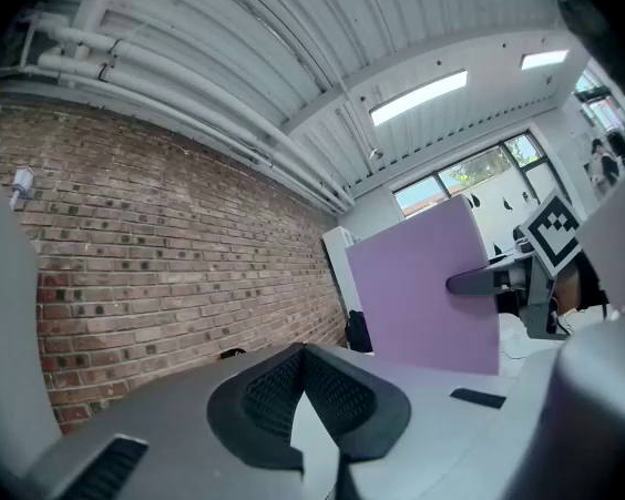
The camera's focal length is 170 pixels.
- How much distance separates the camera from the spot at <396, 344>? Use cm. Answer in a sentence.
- From the viewpoint of this photo, the spot at <396, 344> is 22.9 centimetres away.
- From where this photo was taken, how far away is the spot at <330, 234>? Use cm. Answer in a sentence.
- Seen from the camera, the spot at <330, 234> lies at a depth of 213.0 centimetres.
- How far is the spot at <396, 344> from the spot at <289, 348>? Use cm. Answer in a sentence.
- The distance from the spot at <396, 344> to the spot at <289, 348> is 22.2 centimetres.
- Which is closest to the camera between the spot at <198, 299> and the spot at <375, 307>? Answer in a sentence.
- In this photo, of the spot at <198, 299> and the spot at <375, 307>, the one closer to the camera is the spot at <375, 307>.
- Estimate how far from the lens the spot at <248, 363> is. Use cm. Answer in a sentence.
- The z-distance from the camera to the spot at <248, 363> is 7.4 centimetres.
